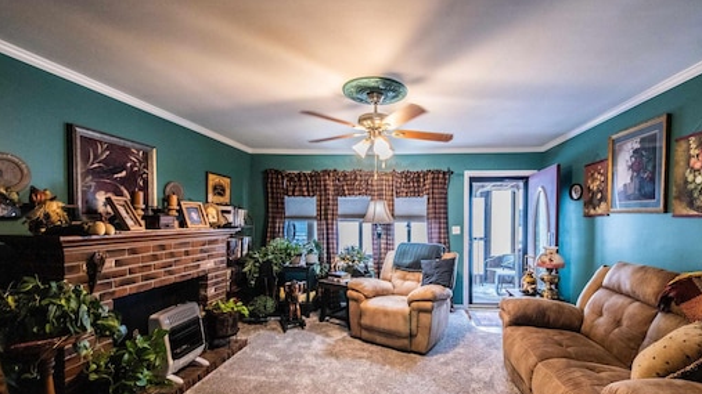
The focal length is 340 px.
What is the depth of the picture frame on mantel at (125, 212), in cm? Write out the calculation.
Edge pixels: (111, 194), (136, 231)
Physical size ≈ 35.0 cm
Size in the image = √((136 − 111)² + (231 − 194)²) = 45 px
Distance = focal length × physical size / size in the image = 340 × 35.0 / 45 = 264.4 cm
